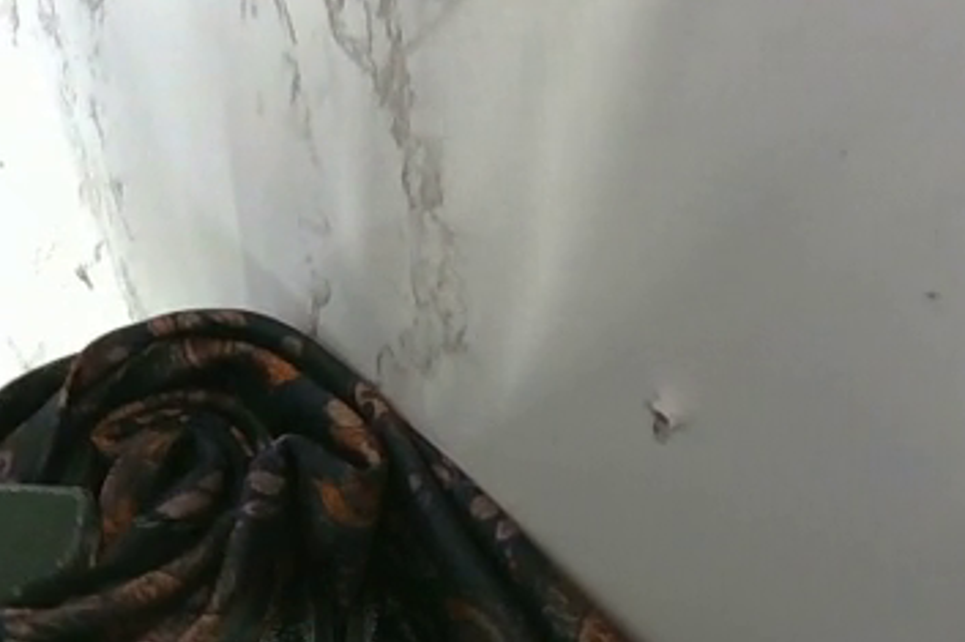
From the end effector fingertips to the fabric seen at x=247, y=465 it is 2.6 centimetres.
